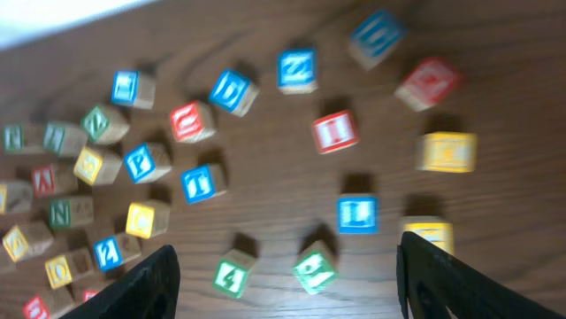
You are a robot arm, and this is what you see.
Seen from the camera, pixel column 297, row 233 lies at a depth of 285mm.
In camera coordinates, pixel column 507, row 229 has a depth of 244mm.
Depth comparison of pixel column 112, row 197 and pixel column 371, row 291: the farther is pixel column 112, row 197.
